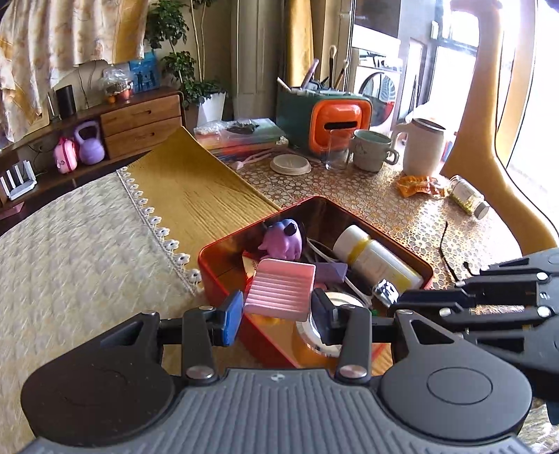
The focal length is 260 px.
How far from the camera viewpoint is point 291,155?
1.828 feet

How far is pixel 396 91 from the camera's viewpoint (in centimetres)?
190.6

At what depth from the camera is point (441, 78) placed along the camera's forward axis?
204.9 cm

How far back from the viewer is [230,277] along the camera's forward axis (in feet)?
0.968

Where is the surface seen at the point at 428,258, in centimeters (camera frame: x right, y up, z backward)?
(22.7, -3.9, -34.4)

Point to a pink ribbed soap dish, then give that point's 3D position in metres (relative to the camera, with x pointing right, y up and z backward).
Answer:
(281, 290), at (0.003, -0.037, -0.163)

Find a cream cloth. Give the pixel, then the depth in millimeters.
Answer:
(70, 262), 301 millimeters

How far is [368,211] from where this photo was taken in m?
0.426

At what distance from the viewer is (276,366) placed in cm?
19.1

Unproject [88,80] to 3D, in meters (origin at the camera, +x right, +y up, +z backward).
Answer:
(-1.253, 1.011, -1.177)

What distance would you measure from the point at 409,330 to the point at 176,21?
5.793 feet

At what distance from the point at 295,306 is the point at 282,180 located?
14.56 inches

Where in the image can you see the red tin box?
(224, 283)

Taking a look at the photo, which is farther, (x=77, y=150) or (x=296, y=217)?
(x=77, y=150)

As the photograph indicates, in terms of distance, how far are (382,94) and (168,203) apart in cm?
206.5

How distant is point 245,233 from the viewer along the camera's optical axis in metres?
0.280

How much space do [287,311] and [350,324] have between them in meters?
0.068

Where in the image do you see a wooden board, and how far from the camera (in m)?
(196, 196), 0.437 m

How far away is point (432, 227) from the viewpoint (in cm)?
40.1

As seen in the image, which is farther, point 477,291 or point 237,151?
point 237,151

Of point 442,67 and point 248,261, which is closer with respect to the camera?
point 248,261
